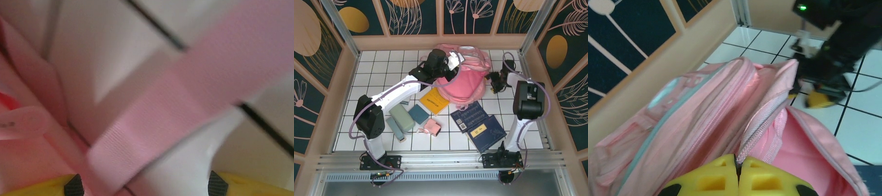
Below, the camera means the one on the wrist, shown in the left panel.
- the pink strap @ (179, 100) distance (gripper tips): 43 mm
